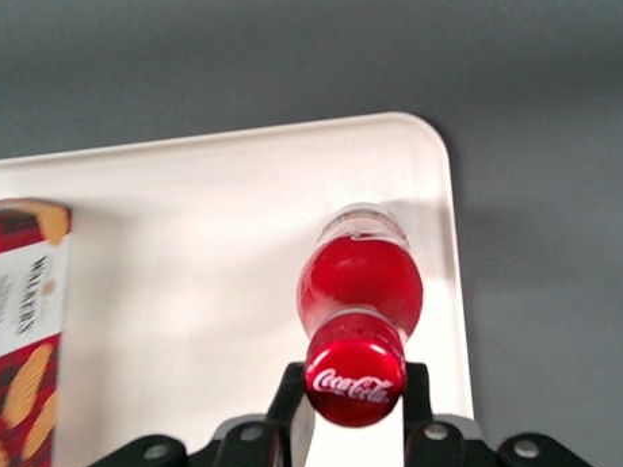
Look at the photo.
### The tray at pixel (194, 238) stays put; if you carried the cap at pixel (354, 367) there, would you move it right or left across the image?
left

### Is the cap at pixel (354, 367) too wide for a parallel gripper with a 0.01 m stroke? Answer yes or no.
yes

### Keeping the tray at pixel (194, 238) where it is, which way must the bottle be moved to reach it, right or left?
left

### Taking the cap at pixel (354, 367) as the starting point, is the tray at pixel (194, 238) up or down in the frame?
up

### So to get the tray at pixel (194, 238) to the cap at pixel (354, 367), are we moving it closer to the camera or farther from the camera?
closer

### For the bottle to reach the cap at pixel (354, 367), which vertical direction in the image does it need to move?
down

